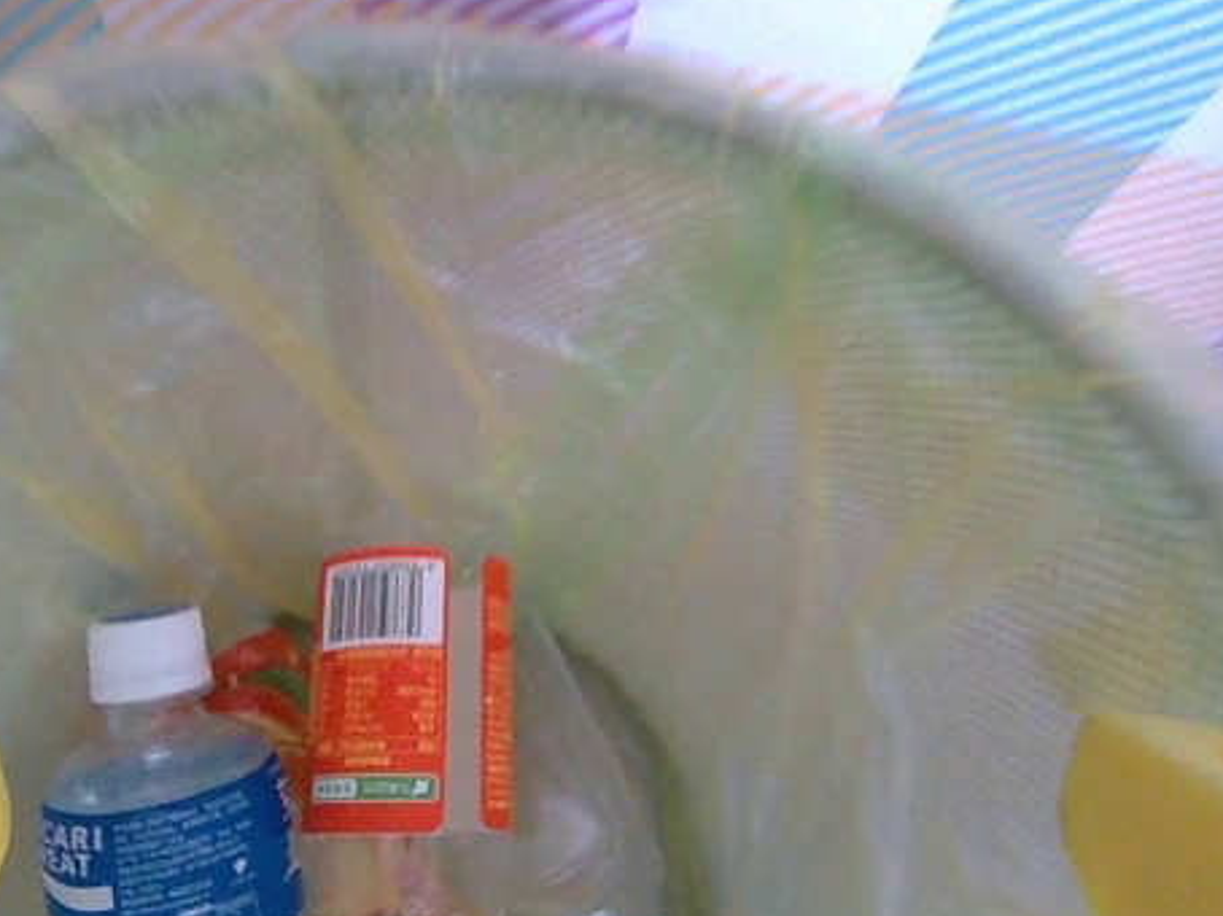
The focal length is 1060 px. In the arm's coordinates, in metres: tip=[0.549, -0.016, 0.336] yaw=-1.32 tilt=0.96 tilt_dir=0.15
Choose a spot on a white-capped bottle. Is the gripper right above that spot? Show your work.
White-capped bottle: at (165, 868)
Where the gripper would land: (411, 895)
Gap right in the image ≈ -0.062 m
Gap up in the image ≈ 0.004 m
Image right, in the arm's axes = (cos(yaw), sin(yaw)) = (cos(-1.32), sin(-1.32)) = (0.248, -0.969)
Image up, in the arm's axes = (-sin(yaw), cos(yaw)) = (0.969, 0.248)
Move = gap right × image right + gap up × image up = -0.062 × (0.248, -0.969) + 0.004 × (0.969, 0.248) = (-0.011, 0.061) m
Target = tip + move = (0.549, -0.016) + (-0.011, 0.061) = (0.538, 0.045) m
Length of the move = √((-0.011)² + 0.061²) = 0.062 m
Lined up (within 0.02 m)? 0.062 ≥ 0.02, so no
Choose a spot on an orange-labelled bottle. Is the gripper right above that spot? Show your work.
Orange-labelled bottle: at (410, 696)
Where the gripper would land: (411, 895)
Gap right in the image ≈ -0.005 m
Gap up in the image ≈ 0.046 m
Image right, in the arm's axes = (cos(yaw), sin(yaw)) = (cos(-1.32), sin(-1.32)) = (0.248, -0.969)
Image up, in the arm's axes = (-sin(yaw), cos(yaw)) = (0.969, 0.248)
Move = gap right × image right + gap up × image up = -0.005 × (0.248, -0.969) + 0.046 × (0.969, 0.248) = (0.043, 0.016) m
Target = tip + move = (0.549, -0.016) + (0.043, 0.016) = (0.592, 0.000) m
Length of the move = √(0.043² + 0.016²) = 0.046 m
Lined up (within 0.02 m)? 0.046 ≥ 0.02, so no
